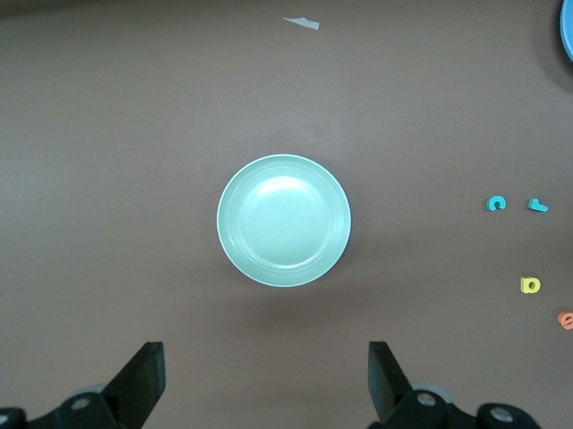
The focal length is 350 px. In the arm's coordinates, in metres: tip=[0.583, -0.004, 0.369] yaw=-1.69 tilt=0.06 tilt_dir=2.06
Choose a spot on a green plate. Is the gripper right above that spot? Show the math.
Green plate: pixel (283, 214)
Going straight down, the gripper lands at: (294, 230)
Gap right in the picture ~ -0.016 m
Gap up in the picture ~ 0.024 m
Picture right, in the arm's axes = (cos(yaw), sin(yaw)) = (cos(-1.69), sin(-1.69)) = (-0.119, -0.993)
Picture up, in the arm's axes = (-sin(yaw), cos(yaw)) = (0.993, -0.119)
Move = gap right * picture right + gap up * picture up = -0.016 * (-0.119, -0.993) + 0.024 * (0.993, -0.119) = (0.026, 0.013) m
Goal = tip + move = (0.583, -0.004) + (0.026, 0.013) = (0.609, 0.009) m
Length of the move = sqrt(0.026**2 + 0.013**2) = 0.029 m
Lined up (within 0.02 m)? 0.029 >= 0.02, so no
